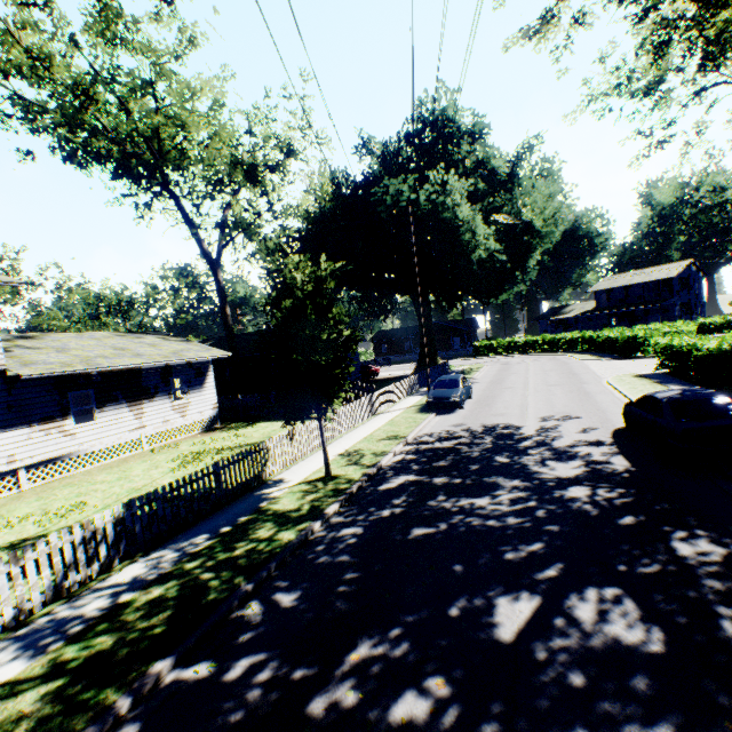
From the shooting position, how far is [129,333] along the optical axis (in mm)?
23500

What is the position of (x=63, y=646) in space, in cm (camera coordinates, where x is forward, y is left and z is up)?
(560, 463, -429)

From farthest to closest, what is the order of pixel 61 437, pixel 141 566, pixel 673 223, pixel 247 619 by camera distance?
pixel 673 223, pixel 61 437, pixel 141 566, pixel 247 619

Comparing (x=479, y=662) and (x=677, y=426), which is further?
(x=677, y=426)

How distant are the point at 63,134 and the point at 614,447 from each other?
39.6 metres

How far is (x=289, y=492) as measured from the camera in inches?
420

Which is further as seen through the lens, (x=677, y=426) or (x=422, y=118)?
(x=422, y=118)

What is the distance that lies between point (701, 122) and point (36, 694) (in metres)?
30.6

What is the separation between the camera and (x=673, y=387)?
18328 mm

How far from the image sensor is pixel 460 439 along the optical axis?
1418 cm

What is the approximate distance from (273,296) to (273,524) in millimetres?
6609

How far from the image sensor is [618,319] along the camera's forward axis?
55.5m

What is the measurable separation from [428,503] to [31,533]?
36.3 feet

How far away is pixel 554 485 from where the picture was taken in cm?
923

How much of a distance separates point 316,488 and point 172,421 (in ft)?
44.8

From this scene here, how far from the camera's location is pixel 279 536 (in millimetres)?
8148

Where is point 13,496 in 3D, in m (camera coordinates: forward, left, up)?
(13.92, 13.42, -4.98)

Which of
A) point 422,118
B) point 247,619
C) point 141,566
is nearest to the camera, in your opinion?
point 247,619

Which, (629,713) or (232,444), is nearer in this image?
(629,713)

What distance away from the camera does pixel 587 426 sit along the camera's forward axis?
45.7ft

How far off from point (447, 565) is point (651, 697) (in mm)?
3094

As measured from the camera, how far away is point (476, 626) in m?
5.14

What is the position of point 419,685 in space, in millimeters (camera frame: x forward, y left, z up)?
(4367, -635, -3814)
